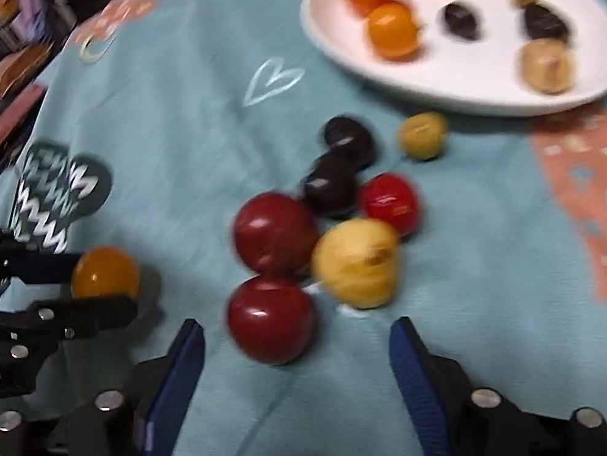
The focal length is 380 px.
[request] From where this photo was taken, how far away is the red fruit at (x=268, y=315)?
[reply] 14.7cm, roughly.
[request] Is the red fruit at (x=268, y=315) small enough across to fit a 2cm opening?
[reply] Nope
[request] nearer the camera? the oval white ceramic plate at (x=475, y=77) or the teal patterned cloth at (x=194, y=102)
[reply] That's the oval white ceramic plate.
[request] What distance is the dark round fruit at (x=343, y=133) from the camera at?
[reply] Depth: 20.0cm.
